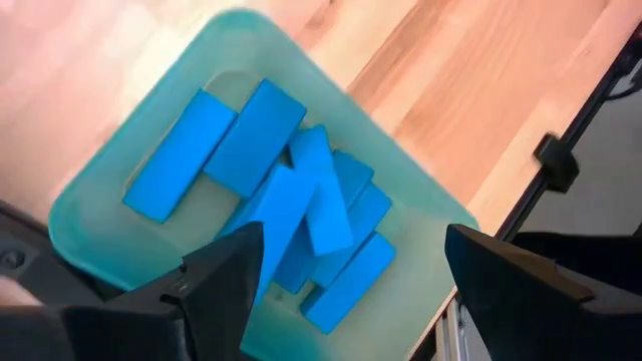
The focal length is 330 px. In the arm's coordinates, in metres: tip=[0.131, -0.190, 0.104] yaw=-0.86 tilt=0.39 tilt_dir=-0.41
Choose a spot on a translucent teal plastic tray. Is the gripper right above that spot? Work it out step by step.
Translucent teal plastic tray: pixel (125, 249)
Spot straight below the gripper: (299, 199)
Gap right in the image ≈ -0.086 m
Gap up in the image ≈ -0.022 m
Image right, in the arm's axes = (cos(yaw), sin(yaw)) = (cos(-0.86), sin(-0.86)) = (0.652, -0.758)
Image up, in the arm's axes = (-sin(yaw), cos(yaw)) = (0.758, 0.652)
Move = gap right · image right + gap up · image up = -0.086 · (0.652, -0.758) + (-0.022) · (0.758, 0.652) = (-0.073, 0.051) m
Target = tip + move = (0.131, -0.190) + (-0.073, 0.051) = (0.058, -0.139) m
Distance to move = √((-0.073)² + 0.051²) = 0.089 m
Lined up (within 0.02 m)? 0.089 ≥ 0.02, so no
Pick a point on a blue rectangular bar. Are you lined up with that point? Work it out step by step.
Blue rectangular bar: pixel (277, 205)
Spot straight below the gripper: (299, 199)
Gap right in the image ≈ -0.012 m
Gap up in the image ≈ -0.003 m
Image right, in the arm's axes = (cos(yaw), sin(yaw)) = (cos(-0.86), sin(-0.86)) = (0.652, -0.758)
Image up, in the arm's axes = (-sin(yaw), cos(yaw)) = (0.758, 0.652)
Move = gap right · image right + gap up · image up = -0.012 · (0.652, -0.758) + (-0.003) · (0.758, 0.652) = (-0.010, 0.007) m
Target = tip + move = (0.131, -0.190) + (-0.010, 0.007) = (0.121, -0.183) m
Distance to move = √((-0.010)² + 0.007²) = 0.012 m
Lined up (within 0.02 m)? 0.012 < 0.02, so yes
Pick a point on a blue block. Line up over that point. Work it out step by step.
Blue block: pixel (166, 176)
Spot straight below the gripper: (299, 199)
Gap right in the image ≈ -0.066 m
Gap up in the image ≈ 0.011 m
Image right, in the arm's axes = (cos(yaw), sin(yaw)) = (cos(-0.86), sin(-0.86)) = (0.652, -0.758)
Image up, in the arm's axes = (-sin(yaw), cos(yaw)) = (0.758, 0.652)
Move = gap right · image right + gap up · image up = -0.066 · (0.652, -0.758) + 0.011 · (0.758, 0.652) = (-0.035, 0.057) m
Target = tip + move = (0.131, -0.190) + (-0.035, 0.057) = (0.096, -0.133) m
Distance to move = √((-0.035)² + 0.057²) = 0.067 m
Already lined up (within 0.02 m)? 0.067 ≥ 0.02, so no
